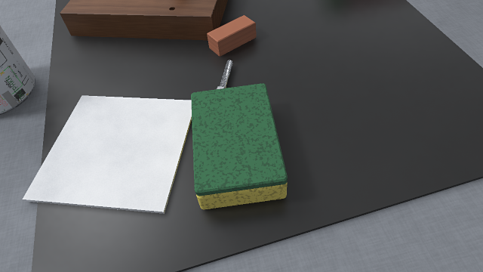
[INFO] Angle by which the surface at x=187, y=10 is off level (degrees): 0
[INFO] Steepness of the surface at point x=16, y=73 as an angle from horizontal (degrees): 90
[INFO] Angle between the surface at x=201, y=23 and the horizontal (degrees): 90
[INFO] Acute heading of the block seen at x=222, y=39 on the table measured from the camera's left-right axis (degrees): 37
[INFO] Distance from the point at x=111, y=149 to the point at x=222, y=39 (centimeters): 14.0
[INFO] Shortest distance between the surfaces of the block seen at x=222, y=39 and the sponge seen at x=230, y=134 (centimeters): 6.9
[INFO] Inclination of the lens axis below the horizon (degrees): 51
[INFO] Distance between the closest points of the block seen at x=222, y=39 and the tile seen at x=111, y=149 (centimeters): 6.2
